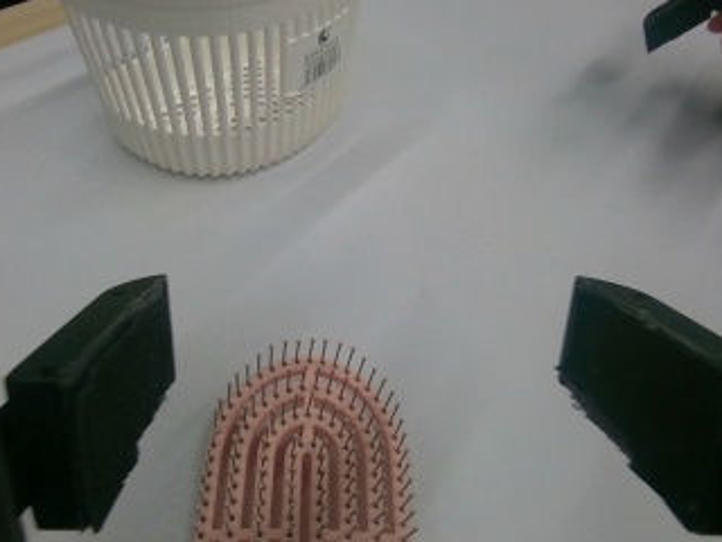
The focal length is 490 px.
How far from the camera would you say the surface at (179, 55) is in centimetres?
20.1 centimetres

How far from the camera would you say the surface at (310, 511) is in centimetres?
15.9 centimetres

How far from the camera would you say the surface at (19, 73) is in centimetres?
30.0 centimetres

How far from the camera would you say the surface at (416, 299) is in centimetres?
23.5 centimetres

How far from the camera would you say the surface at (621, 181) is in centimetres?
31.0 centimetres

